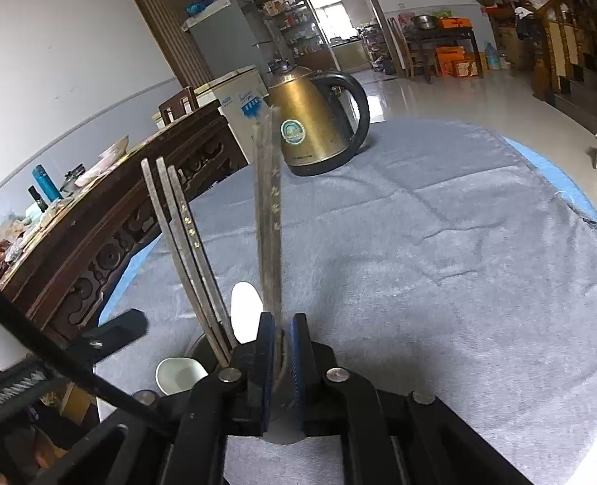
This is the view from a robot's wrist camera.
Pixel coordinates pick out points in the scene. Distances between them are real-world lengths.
the point at (466,216) to the point at (366,40) straight line:
497.4 cm.
distance camera to the point at (235,42):
233.1 cm.
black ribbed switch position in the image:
Not in the image.
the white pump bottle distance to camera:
Not in view.
